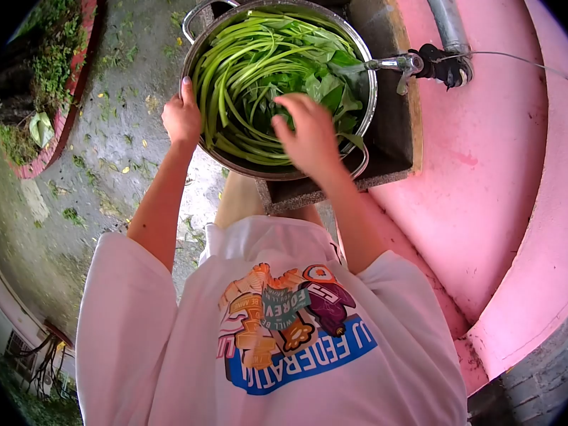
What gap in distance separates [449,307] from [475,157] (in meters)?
0.408

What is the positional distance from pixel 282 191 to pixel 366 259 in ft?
1.083

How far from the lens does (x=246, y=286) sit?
0.748 feet

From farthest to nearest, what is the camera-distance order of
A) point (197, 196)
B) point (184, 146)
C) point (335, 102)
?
point (197, 196)
point (335, 102)
point (184, 146)

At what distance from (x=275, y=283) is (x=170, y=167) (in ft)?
0.722

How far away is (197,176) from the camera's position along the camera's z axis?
4.215ft

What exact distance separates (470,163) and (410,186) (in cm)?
29.1

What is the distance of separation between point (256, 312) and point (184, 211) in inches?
54.18

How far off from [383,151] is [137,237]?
69.8 cm

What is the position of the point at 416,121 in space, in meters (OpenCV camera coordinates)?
(0.338, -0.238, 0.451)

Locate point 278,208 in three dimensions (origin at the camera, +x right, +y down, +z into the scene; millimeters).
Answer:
(-13, -11, 543)

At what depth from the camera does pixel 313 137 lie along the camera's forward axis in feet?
0.928

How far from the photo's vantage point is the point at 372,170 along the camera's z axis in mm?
558

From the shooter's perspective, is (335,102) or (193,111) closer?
(193,111)

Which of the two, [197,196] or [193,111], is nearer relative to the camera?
[193,111]

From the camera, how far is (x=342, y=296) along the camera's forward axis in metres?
0.245

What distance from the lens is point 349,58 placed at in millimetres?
316

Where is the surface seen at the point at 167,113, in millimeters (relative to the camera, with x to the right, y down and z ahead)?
(-191, -163, 294)

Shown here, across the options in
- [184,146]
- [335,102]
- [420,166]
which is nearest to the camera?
[184,146]

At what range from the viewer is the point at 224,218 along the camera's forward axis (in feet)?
1.927

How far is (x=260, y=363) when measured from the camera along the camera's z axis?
17.2 centimetres

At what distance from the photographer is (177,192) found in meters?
0.293
